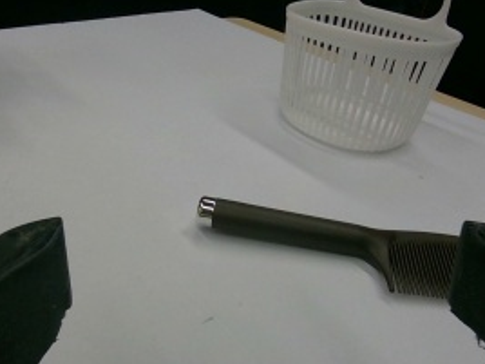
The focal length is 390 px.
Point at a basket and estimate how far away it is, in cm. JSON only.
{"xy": [368, 55], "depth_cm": 28.0}
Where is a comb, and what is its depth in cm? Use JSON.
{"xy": [411, 256], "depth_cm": 22.2}
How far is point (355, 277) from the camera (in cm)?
22.4
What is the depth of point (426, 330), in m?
0.20
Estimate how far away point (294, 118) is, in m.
0.35
